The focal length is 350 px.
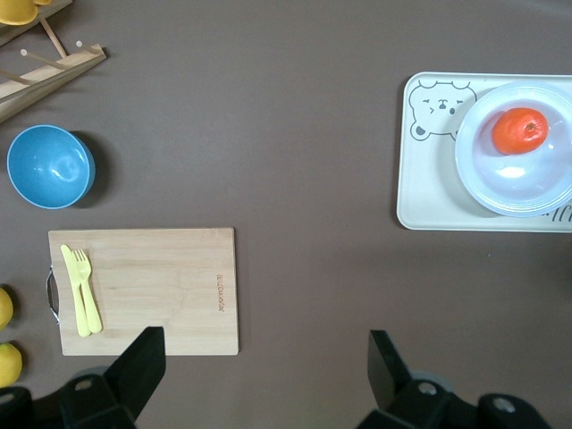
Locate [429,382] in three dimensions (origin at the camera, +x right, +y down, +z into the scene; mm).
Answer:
(44, 51, 107)

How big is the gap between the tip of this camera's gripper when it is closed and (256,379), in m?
0.556

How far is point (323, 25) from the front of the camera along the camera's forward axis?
0.571 m

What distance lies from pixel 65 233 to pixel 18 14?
1.155ft

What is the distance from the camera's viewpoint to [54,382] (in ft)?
2.177

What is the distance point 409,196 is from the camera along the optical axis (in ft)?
1.992

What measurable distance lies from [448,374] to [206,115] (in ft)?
2.135

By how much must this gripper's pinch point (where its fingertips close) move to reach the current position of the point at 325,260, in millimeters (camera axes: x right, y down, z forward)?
(77, 14, 463)

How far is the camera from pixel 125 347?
0.641 m

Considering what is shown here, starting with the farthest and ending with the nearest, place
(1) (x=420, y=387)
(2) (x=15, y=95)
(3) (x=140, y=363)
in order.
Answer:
(2) (x=15, y=95)
(3) (x=140, y=363)
(1) (x=420, y=387)

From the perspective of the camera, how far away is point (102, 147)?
0.602m

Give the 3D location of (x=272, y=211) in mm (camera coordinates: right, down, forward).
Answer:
(-29, -13, 616)

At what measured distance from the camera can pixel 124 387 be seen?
0.115 metres

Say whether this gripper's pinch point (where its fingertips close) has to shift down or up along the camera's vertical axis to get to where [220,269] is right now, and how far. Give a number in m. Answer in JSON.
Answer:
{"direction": "down", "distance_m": 0.029}

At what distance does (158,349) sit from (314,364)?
1.854ft

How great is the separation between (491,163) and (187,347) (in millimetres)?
638

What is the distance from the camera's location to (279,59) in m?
0.580

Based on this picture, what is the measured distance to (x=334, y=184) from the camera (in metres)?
0.609

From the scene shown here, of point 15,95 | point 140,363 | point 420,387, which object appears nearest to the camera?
point 420,387

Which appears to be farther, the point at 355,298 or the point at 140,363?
the point at 355,298

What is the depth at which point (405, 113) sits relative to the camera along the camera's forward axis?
0.589m

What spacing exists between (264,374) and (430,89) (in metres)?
0.595

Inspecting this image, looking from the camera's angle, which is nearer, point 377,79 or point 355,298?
point 377,79

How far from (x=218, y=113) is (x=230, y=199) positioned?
149 millimetres

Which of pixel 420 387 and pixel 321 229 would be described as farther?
pixel 321 229

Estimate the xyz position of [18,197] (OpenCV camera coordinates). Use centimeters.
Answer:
(-48.5, -3.7, 61.6)

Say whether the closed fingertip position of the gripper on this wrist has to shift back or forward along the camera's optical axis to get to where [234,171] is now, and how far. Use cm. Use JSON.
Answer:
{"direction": "forward", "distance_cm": 44.2}
